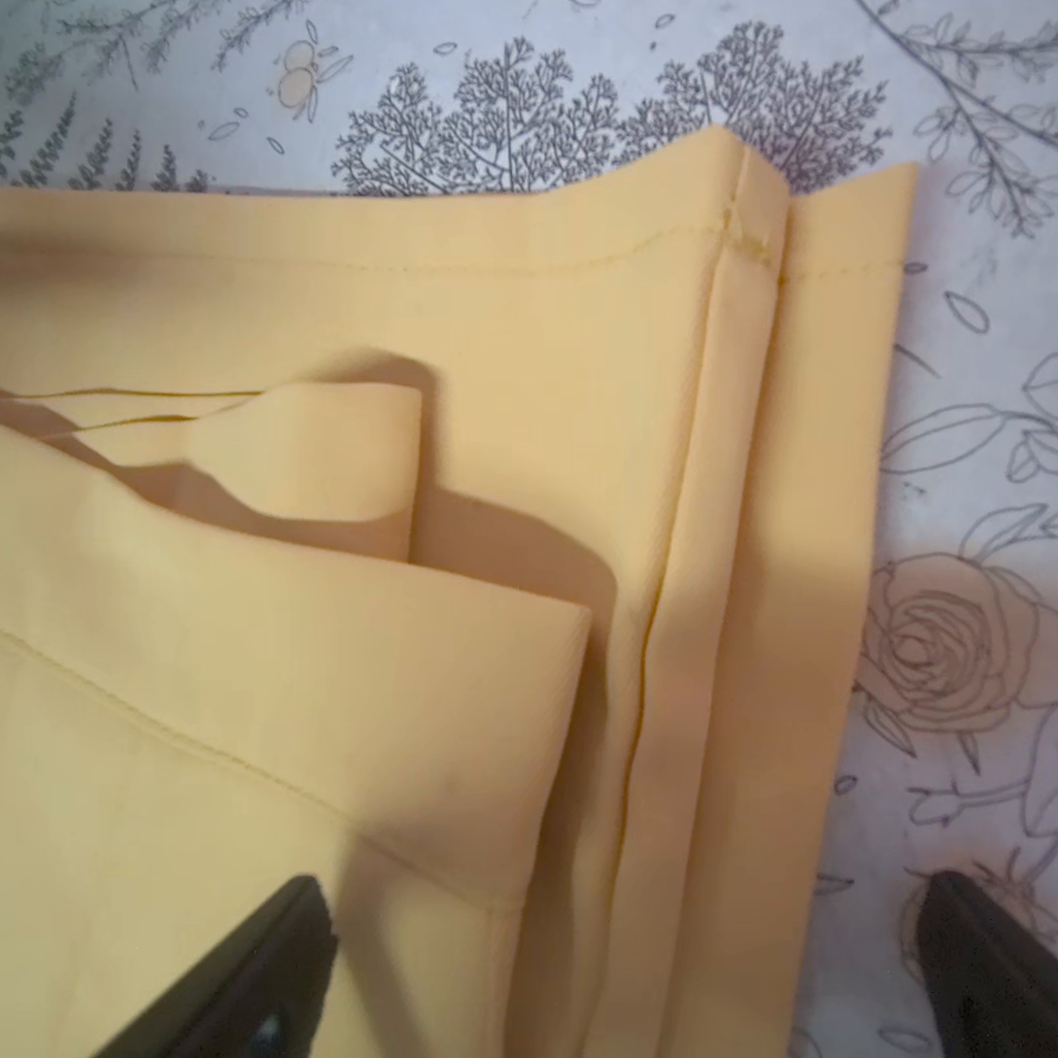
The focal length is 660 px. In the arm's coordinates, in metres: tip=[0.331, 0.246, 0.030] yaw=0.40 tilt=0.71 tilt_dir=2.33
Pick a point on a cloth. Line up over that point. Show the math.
Cloth: at (568, 318)
Where the gripper would land: (617, 917)
Offset right in the image ≈ -0.009 m
Offset up in the image ≈ 0.091 m
Image right, in the arm's axes = (cos(yaw), sin(yaw)) = (cos(0.40), sin(0.40)) = (0.921, 0.389)
Image up, in the arm's axes = (-sin(yaw), cos(yaw)) = (-0.389, 0.921)
Move = offset right × image right + offset up × image up = -0.009 × (0.921, 0.389) + 0.091 × (-0.389, 0.921) = (-0.044, 0.080) m
New position = tip + move = (0.331, 0.246) + (-0.044, 0.080) = (0.287, 0.326) m
Length of the move = √((-0.044)² + 0.080²) = 0.091 m
Lined up before the move (within 0.02 m)? 0.091 ≥ 0.02, so no
